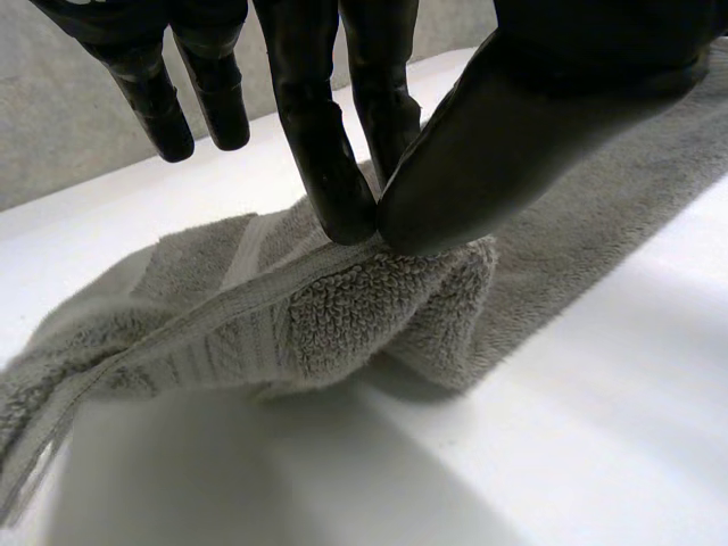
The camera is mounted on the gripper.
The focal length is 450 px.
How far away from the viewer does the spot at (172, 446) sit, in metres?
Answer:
0.19
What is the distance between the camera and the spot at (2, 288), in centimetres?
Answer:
38
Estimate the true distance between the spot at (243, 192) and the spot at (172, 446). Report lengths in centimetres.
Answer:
31
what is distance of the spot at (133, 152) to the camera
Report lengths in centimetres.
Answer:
67
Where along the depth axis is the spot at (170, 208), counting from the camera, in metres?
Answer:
0.46
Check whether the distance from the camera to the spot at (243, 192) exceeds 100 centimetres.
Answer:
no
